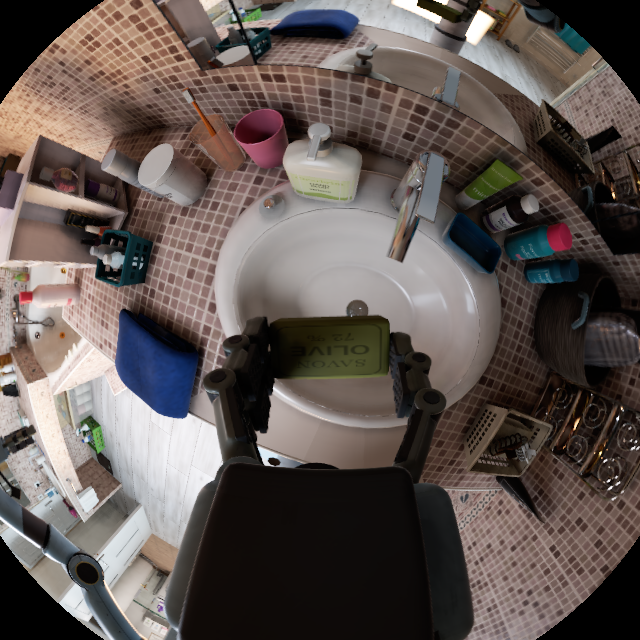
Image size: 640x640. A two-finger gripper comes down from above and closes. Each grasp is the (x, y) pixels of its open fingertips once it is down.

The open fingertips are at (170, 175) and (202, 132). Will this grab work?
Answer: No

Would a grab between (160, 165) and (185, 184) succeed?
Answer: No

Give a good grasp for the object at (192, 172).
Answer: [[150, 192], [181, 149]]

